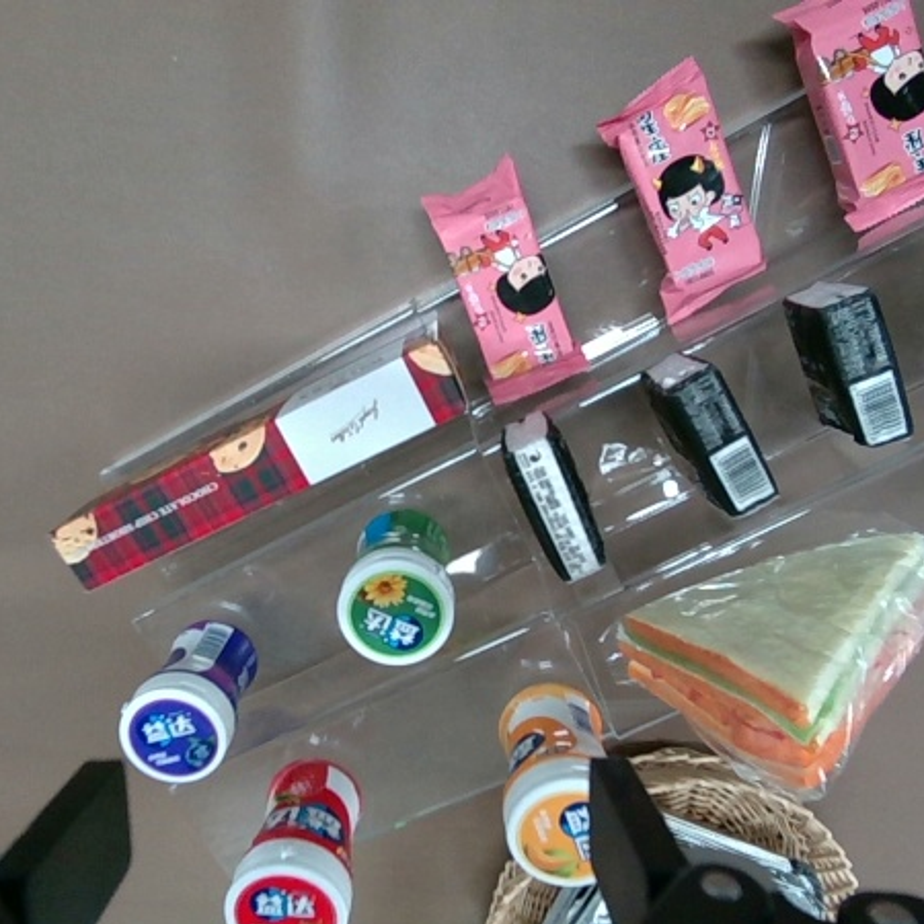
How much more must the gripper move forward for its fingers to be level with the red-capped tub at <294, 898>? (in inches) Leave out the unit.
6.7
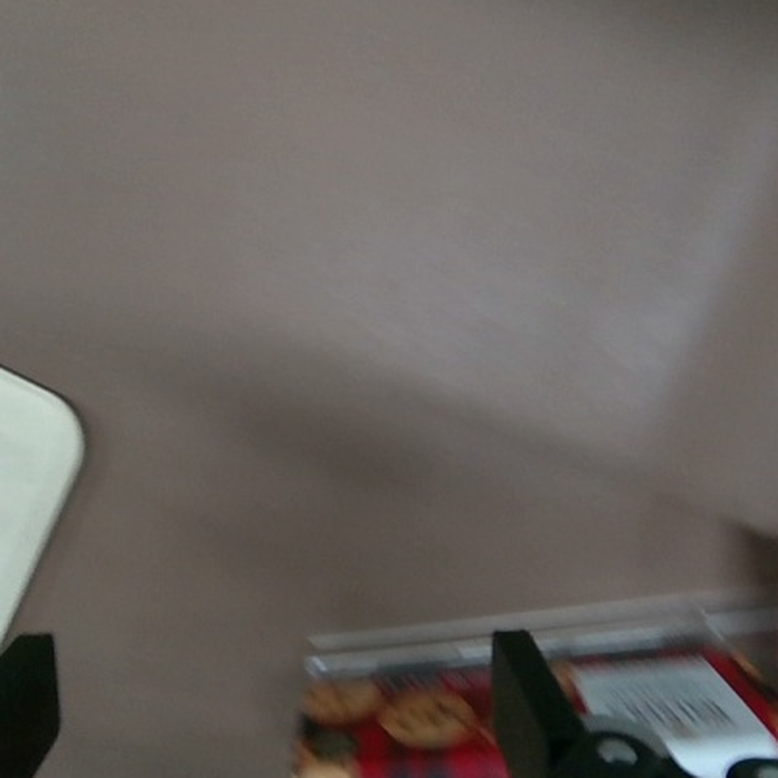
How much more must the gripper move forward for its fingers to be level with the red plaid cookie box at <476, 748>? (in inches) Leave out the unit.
6.9
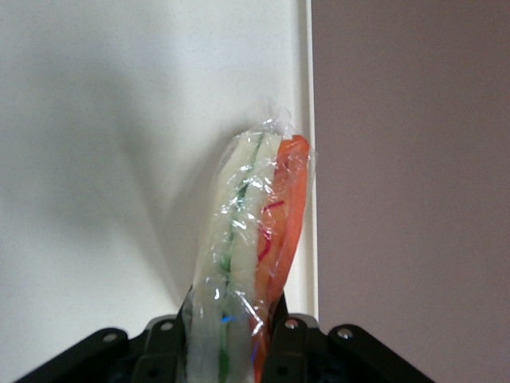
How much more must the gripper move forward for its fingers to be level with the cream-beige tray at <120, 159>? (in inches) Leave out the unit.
1.6
